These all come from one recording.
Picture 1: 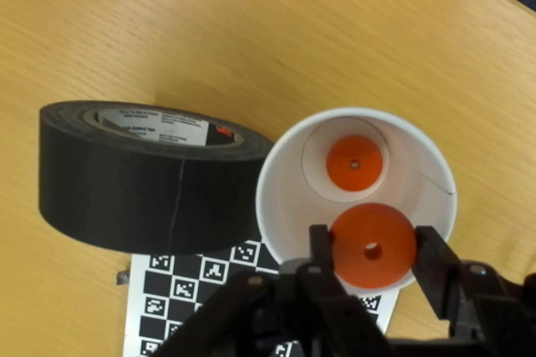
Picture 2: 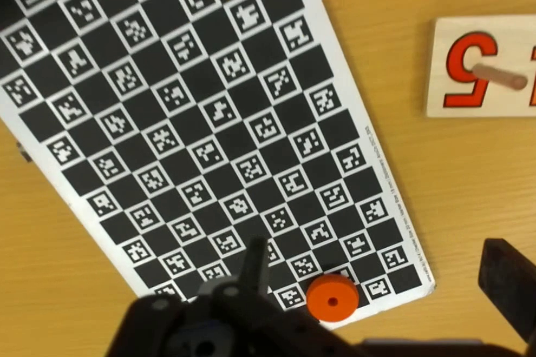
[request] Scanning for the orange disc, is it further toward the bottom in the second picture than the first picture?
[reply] Yes
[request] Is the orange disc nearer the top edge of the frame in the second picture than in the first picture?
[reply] No
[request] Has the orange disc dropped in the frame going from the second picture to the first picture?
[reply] No
